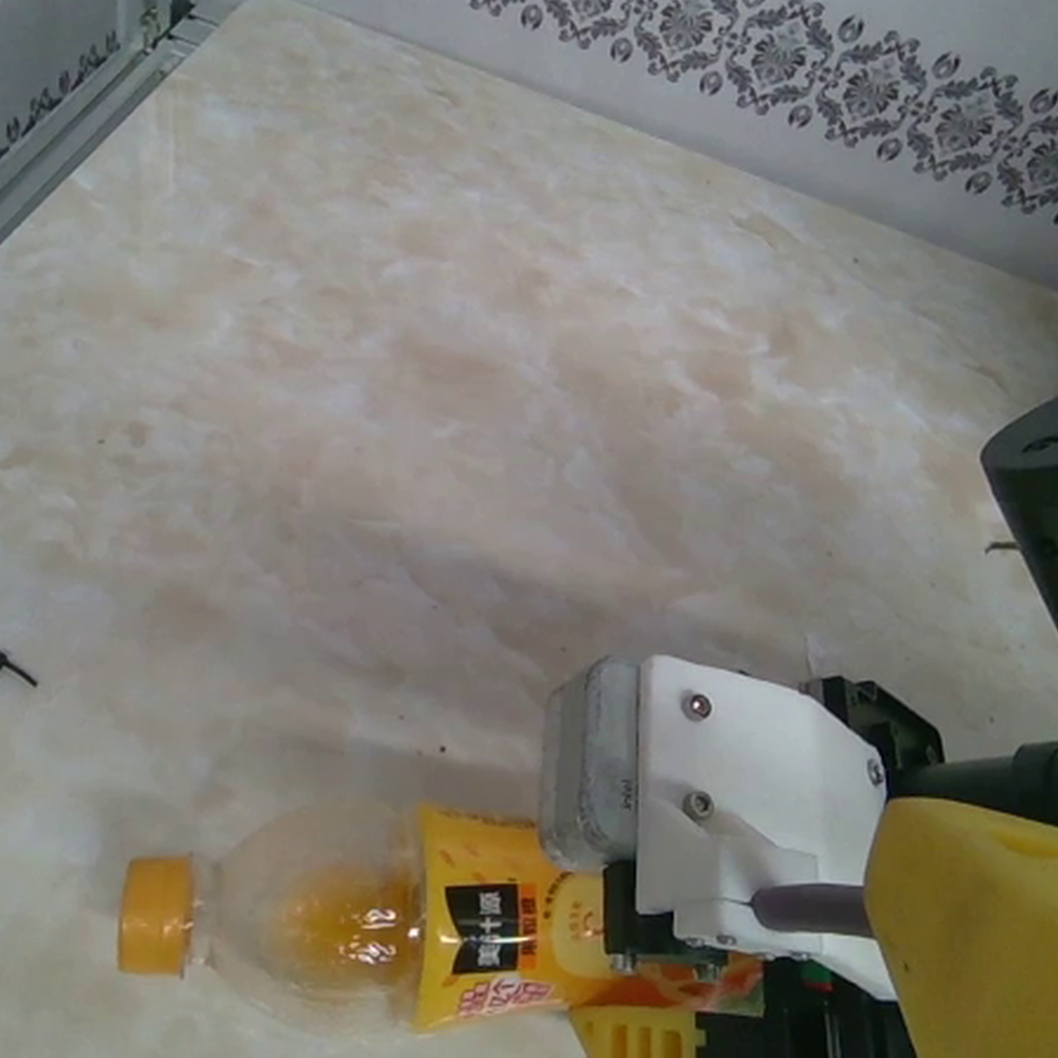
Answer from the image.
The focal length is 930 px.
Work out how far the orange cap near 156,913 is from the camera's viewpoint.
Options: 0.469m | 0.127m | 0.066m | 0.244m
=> 0.244m
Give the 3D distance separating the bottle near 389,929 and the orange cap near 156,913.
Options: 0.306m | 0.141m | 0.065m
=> 0.065m
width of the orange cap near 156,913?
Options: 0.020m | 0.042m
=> 0.020m
